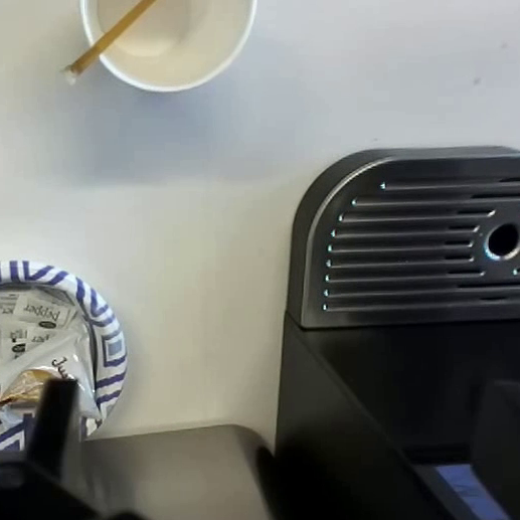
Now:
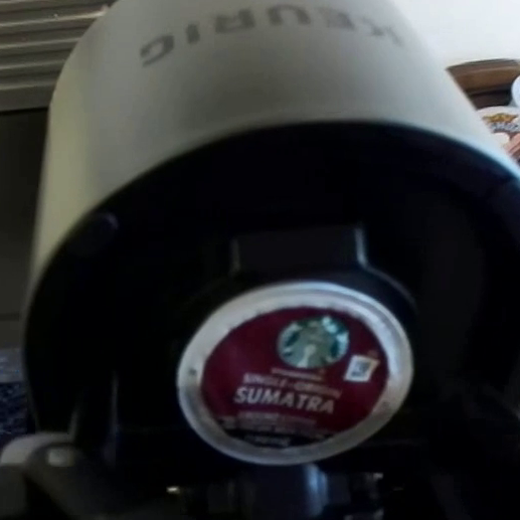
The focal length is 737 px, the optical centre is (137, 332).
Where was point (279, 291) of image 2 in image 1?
out of view
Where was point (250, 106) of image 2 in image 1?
out of view
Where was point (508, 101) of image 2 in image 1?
out of view
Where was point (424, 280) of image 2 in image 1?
out of view
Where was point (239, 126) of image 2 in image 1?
out of view
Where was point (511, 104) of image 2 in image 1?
out of view
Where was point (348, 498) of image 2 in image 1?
out of view
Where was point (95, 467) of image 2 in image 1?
on the gripper
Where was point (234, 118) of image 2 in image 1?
out of view
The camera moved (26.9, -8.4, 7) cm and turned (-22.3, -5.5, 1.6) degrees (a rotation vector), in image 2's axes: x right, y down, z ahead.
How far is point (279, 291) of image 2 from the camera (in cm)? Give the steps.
Match in image 1: out of view, so can't triangulate
Depth by eye ≈ 14.6 cm
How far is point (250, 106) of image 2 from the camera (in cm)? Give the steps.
Match in image 1: out of view, so can't triangulate
Depth by eye ≈ 13.3 cm
